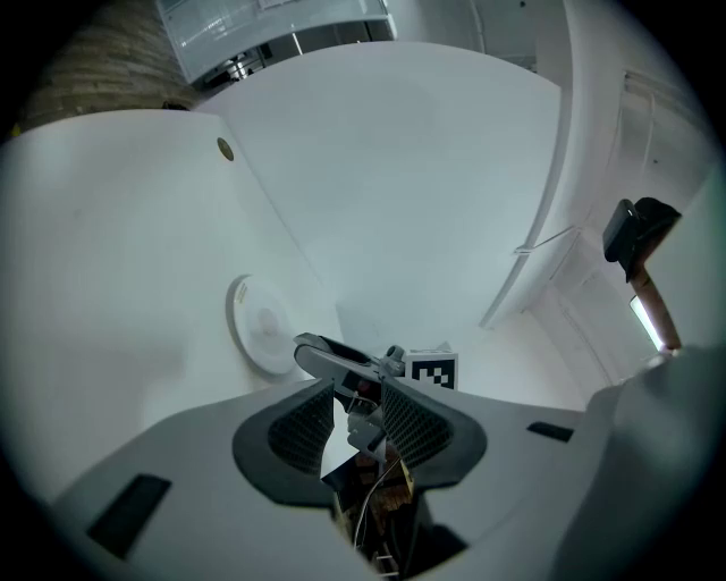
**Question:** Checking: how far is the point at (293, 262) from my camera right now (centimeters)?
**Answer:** 49.8 centimetres.

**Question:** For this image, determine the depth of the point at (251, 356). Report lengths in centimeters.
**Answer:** 19.0 centimetres.

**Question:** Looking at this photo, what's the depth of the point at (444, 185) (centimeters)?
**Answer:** 56.0 centimetres.

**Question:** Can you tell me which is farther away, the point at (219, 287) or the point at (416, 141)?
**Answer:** The point at (416, 141).

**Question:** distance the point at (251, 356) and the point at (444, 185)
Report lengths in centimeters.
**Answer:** 76.4 centimetres.

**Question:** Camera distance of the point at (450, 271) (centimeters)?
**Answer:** 97.0 centimetres.

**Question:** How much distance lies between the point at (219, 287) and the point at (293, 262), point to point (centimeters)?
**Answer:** 32.7 centimetres.

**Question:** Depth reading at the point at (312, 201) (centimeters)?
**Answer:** 49.4 centimetres.

